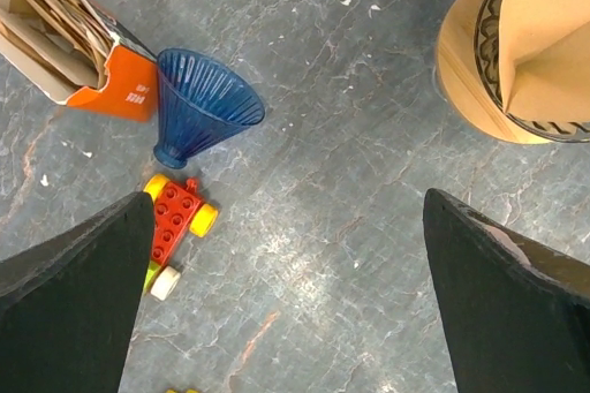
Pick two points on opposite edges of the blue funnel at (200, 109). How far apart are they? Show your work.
Physical size ≈ 8.6 cm
Opposite edges: (160, 108), (264, 112)
Size in pixels = √((264 - 160)² + (112 - 108)²) = 104 px
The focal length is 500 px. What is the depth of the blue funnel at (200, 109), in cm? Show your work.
Distance from the camera = focal length · physical size / size in pixels = 500 · 8.6 / 104 = 41.3 cm
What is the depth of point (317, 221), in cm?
43.1
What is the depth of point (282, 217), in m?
0.433
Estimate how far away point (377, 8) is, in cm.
43.3
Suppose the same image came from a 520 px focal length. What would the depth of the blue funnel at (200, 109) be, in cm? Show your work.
Distance from the camera = focal length · physical size / size in pixels = 520 · 8.6 / 104 = 43.0 cm
